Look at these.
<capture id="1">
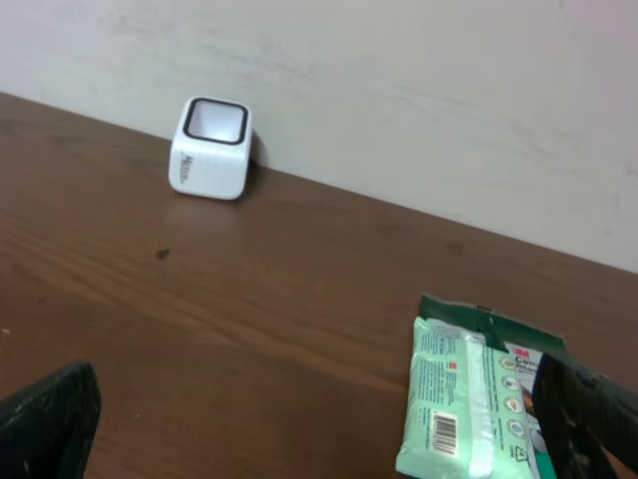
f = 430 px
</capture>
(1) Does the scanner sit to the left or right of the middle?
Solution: Left.
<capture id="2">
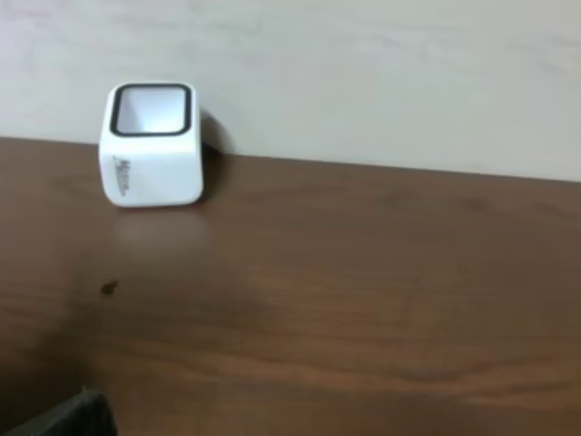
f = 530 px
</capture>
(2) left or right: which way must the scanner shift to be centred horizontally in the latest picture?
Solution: Right.
